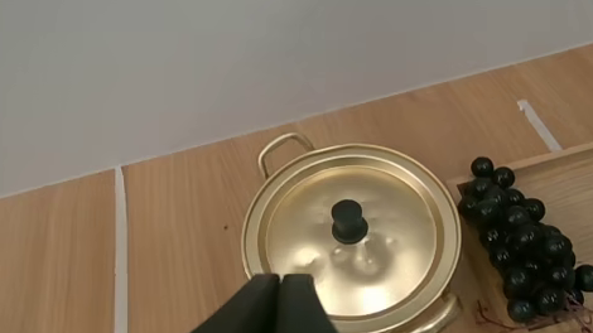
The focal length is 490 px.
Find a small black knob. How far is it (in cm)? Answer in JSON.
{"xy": [348, 218], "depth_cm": 34.7}
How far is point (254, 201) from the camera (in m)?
0.39
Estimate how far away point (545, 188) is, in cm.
44.3
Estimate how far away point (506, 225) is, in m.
0.37
